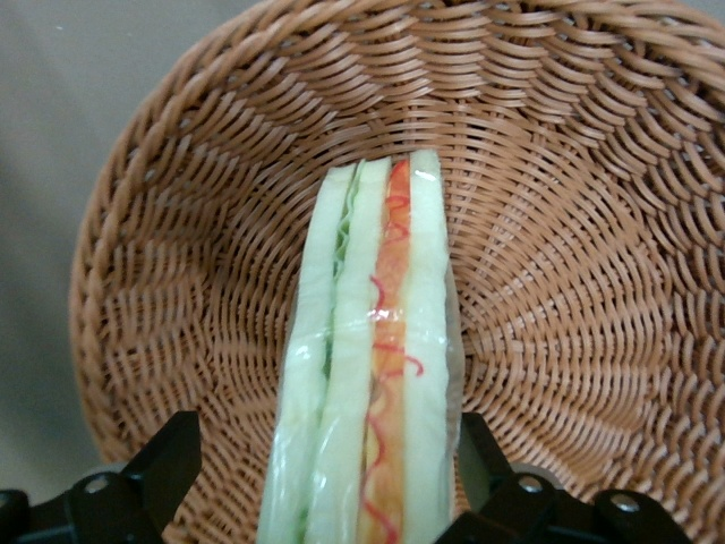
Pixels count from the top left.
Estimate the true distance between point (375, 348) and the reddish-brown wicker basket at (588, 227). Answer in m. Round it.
around 0.11 m
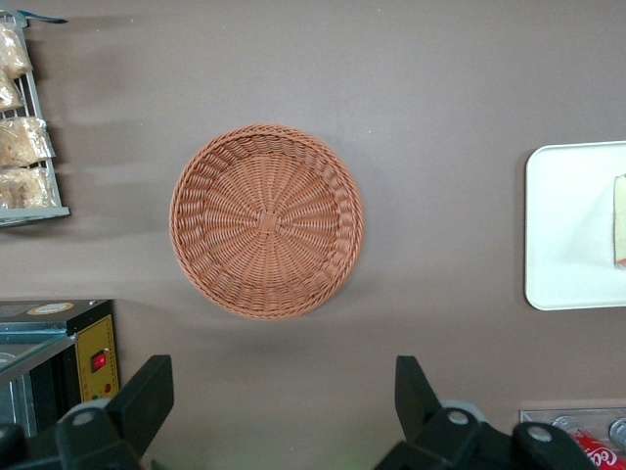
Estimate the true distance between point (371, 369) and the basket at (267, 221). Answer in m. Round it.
around 0.31 m
